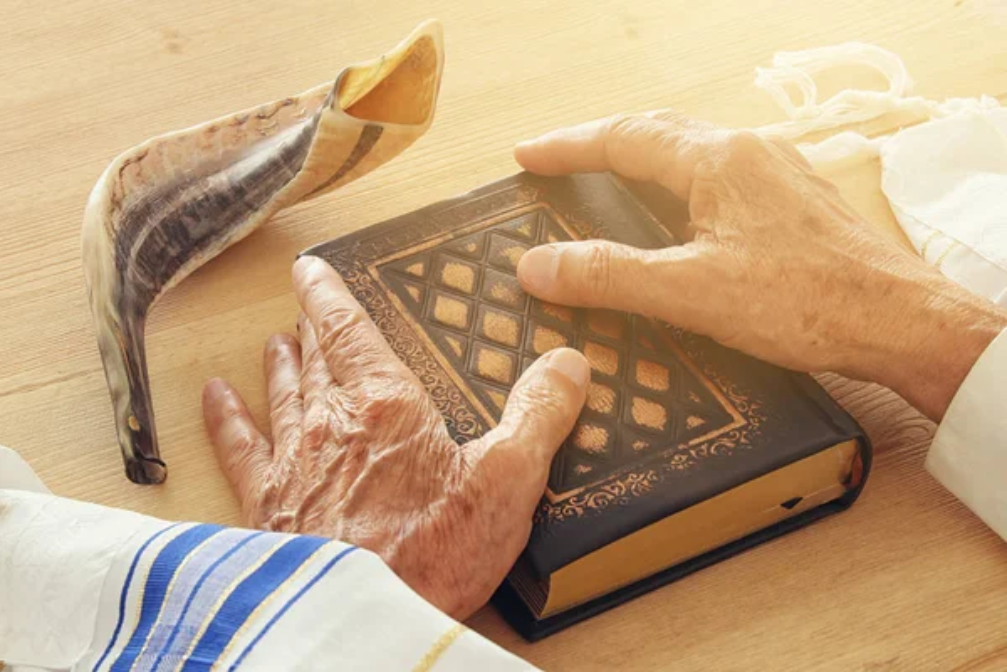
Query: I need the width of the dark brown book cover @ (638, 370).
Result: 16 centimetres.
Query: Planning a pinch grasp: is the shofar @ (230, 204) narrower than the 2.7 centimetres finger gap?
Result: No.
Query: How far is the shofar @ (230, 204) located from the dark brown book cover @ (638, 370)?
Result: 18 centimetres.
